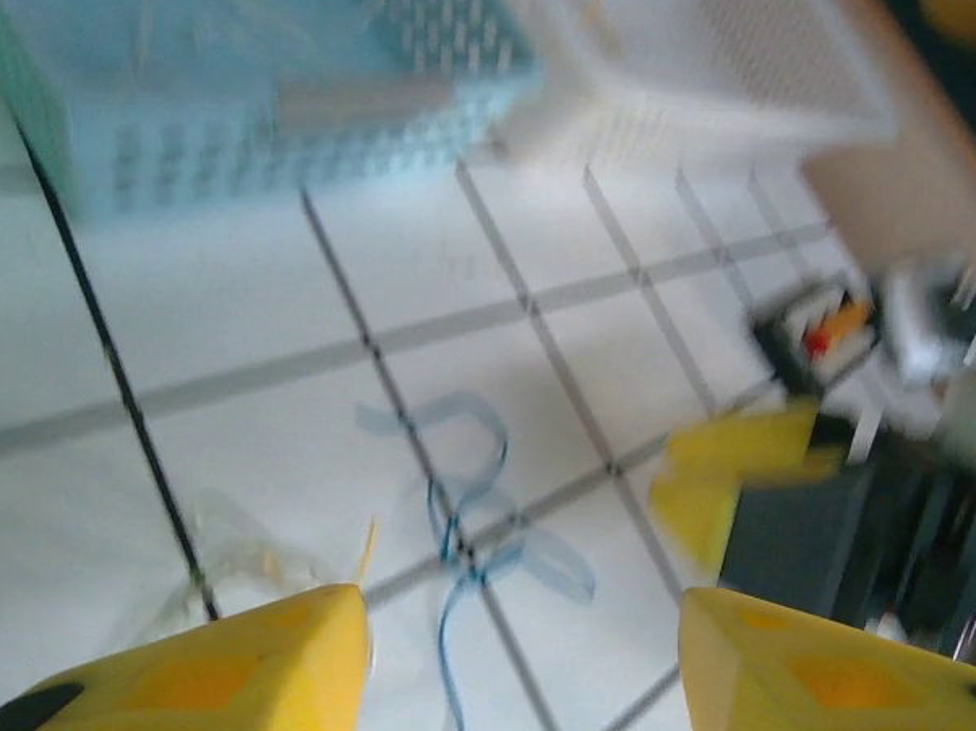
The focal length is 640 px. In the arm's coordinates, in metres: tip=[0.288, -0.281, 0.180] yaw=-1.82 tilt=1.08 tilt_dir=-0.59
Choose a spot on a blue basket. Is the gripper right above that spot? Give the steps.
Blue basket: at (151, 98)
Going straight down, the gripper lands at: (259, 689)
Gap right in the picture ≈ -0.081 m
Gap up in the picture ≈ 0.153 m
Picture right, in the arm's axes = (cos(yaw), sin(yaw)) = (cos(-1.82), sin(-1.82)) = (-0.247, -0.969)
Picture up, in the arm's axes = (-sin(yaw), cos(yaw)) = (0.969, -0.247)
Move = gap right · picture right + gap up · picture up = -0.081 · (-0.247, -0.969) + 0.153 · (0.969, -0.247) = (0.168, 0.041) m
Goal = tip + move = (0.288, -0.281) + (0.168, 0.041) = (0.456, -0.240) m
Length of the move = √(0.168² + 0.041²) = 0.173 m
Lined up (within 0.02 m)? 0.173 ≥ 0.02, so no
